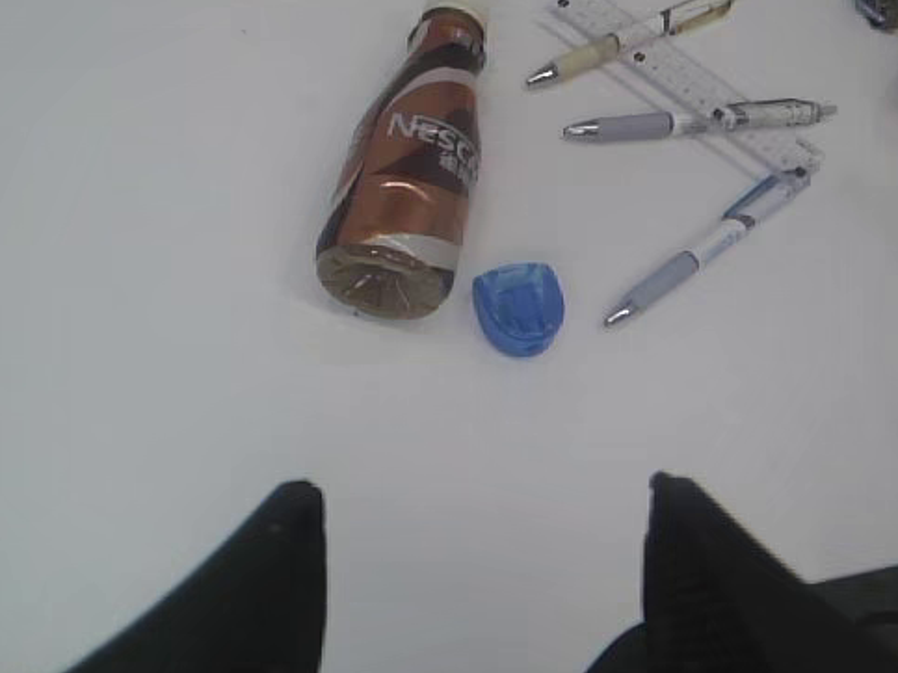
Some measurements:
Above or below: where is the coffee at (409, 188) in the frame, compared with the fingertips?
above

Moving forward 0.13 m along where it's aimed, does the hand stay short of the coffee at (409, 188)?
yes

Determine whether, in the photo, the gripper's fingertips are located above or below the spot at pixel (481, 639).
above

